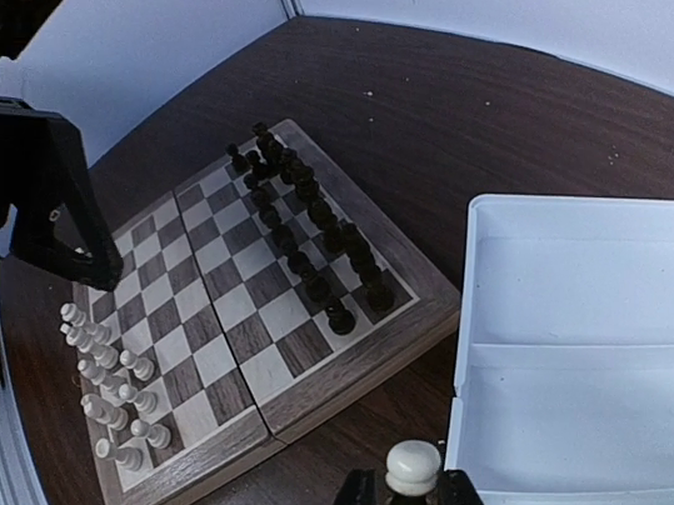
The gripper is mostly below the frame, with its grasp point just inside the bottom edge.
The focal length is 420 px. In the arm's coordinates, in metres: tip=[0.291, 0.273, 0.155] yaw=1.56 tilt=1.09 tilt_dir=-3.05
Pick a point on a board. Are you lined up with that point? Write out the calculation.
Board: at (209, 304)
Where the gripper would land if lowered straight down: (406, 491)
Error right in the picture ≈ -0.169 m
Error up in the picture ≈ 0.143 m
Picture right, in the arm's axes = (cos(yaw), sin(yaw)) = (cos(1.56), sin(1.56)) = (0.011, 1.000)
Picture up, in the arm's axes = (-sin(yaw), cos(yaw)) = (-1.000, 0.011)
Move = error right * picture right + error up * picture up = -0.169 * (0.011, 1.000) + 0.143 * (-1.000, 0.011) = (-0.145, -0.167) m
Target = tip + move = (0.291, 0.273) + (-0.145, -0.167) = (0.146, 0.106) m
Distance to move = sqrt((-0.145)^2 + (-0.167)^2) = 0.221 m
Lined up (within 0.02 m)? 0.221 >= 0.02, so no
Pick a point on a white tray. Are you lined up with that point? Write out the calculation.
White tray: at (623, 405)
Where the gripper would land if lowered straight down: (406, 491)
Error right in the picture ≈ 0.104 m
Error up in the picture ≈ 0.054 m
Picture right, in the arm's axes = (cos(yaw), sin(yaw)) = (cos(1.56), sin(1.56)) = (0.011, 1.000)
Picture up, in the arm's axes = (-sin(yaw), cos(yaw)) = (-1.000, 0.011)
Move = error right * picture right + error up * picture up = 0.104 * (0.011, 1.000) + 0.054 * (-1.000, 0.011) = (-0.053, 0.105) m
Target = tip + move = (0.291, 0.273) + (-0.053, 0.105) = (0.238, 0.378) m
Distance to move = sqrt((-0.053)^2 + 0.105^2) = 0.118 m
Lined up (within 0.02 m)? 0.118 >= 0.02, so no
